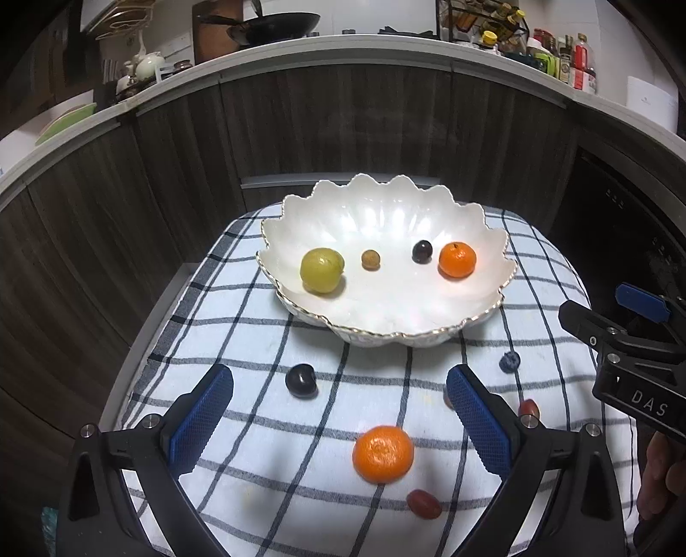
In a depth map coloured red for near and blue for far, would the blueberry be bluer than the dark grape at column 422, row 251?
no

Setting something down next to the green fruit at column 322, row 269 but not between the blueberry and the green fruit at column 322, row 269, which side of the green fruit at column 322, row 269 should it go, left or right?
left

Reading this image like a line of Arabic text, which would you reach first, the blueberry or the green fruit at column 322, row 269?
the blueberry

